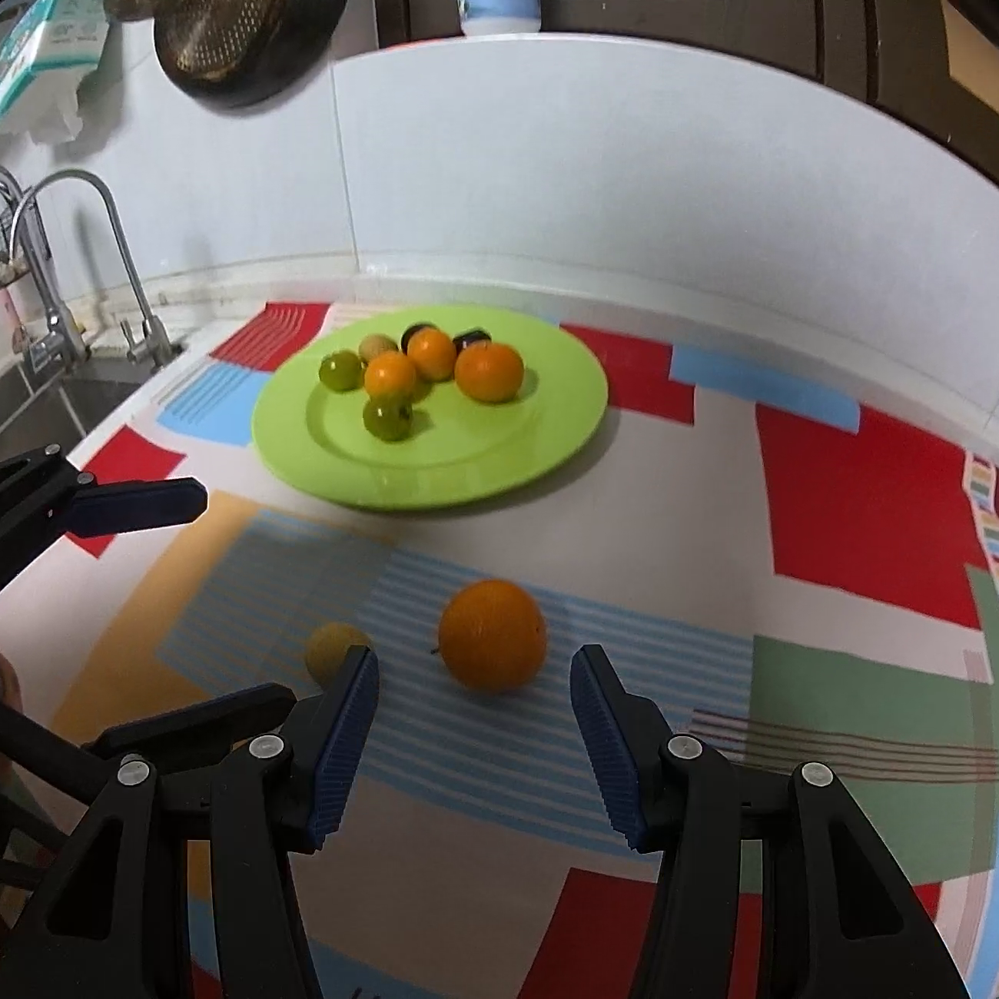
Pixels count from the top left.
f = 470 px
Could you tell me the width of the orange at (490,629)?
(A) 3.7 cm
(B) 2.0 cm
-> A
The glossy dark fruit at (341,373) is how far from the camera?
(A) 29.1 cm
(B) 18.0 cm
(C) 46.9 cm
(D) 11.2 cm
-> A
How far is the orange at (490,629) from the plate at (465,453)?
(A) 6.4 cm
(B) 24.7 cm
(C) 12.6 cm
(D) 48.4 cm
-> C
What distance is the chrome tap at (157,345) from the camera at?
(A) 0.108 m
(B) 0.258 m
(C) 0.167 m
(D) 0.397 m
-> D
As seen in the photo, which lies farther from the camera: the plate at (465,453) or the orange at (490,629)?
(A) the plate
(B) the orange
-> A
